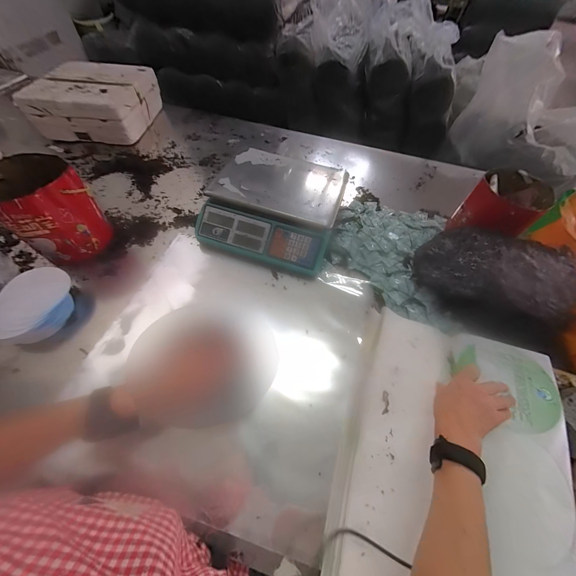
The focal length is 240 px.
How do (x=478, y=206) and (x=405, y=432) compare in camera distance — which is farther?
(x=478, y=206)

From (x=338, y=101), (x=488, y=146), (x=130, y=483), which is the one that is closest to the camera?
(x=130, y=483)

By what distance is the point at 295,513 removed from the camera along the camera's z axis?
37.3 centimetres

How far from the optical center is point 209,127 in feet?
2.987

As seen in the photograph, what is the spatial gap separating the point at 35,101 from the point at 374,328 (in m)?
1.115

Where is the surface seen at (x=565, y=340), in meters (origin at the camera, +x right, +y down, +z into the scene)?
(0.613, 0.116, 0.539)

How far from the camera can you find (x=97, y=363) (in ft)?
1.549

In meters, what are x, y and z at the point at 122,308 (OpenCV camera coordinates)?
(-0.360, 0.045, 0.531)

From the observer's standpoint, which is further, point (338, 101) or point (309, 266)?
point (338, 101)

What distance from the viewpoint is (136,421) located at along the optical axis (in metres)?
0.341

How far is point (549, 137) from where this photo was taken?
1036 mm

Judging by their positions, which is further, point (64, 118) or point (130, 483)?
point (64, 118)

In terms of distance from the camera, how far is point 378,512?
37.1 cm

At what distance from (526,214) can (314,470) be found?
71.6cm

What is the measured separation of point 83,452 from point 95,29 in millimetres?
1834

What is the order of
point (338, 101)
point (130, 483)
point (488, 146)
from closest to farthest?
point (130, 483), point (488, 146), point (338, 101)

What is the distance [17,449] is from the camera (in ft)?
0.909

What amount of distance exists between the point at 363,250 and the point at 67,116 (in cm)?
96.1

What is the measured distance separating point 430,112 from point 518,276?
1195 millimetres

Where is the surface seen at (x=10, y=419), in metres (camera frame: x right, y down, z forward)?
(-0.329, 0.156, 0.289)

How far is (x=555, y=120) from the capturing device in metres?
1.044

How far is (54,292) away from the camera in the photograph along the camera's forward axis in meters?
0.490

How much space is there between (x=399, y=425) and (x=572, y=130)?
148.2 centimetres
